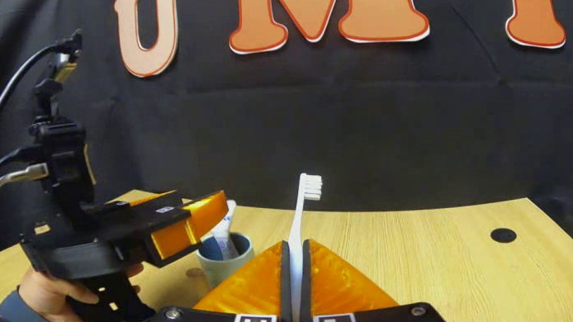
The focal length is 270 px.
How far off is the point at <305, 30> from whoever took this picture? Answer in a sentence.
The estimated depth of the point at <305, 30> from the camera is 39.2 cm.
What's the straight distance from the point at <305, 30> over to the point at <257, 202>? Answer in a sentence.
As the crow flies, the point at <305, 30> to the point at <257, 202> is 42.8 cm.
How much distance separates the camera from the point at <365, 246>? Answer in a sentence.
The point at <365, 246> sits 42.1 cm from the camera.
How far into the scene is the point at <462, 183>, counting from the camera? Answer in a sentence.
Looking through the camera, the point at <462, 183> is about 43.3 cm away.
